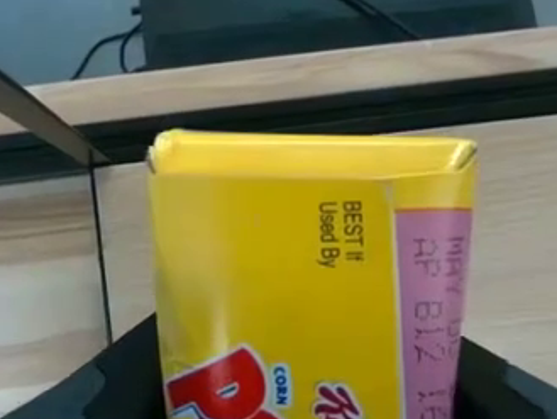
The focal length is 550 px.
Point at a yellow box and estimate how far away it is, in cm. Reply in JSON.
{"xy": [314, 223], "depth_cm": 6.4}
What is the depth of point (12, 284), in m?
0.25
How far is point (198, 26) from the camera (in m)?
0.63
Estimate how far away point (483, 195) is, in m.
0.21
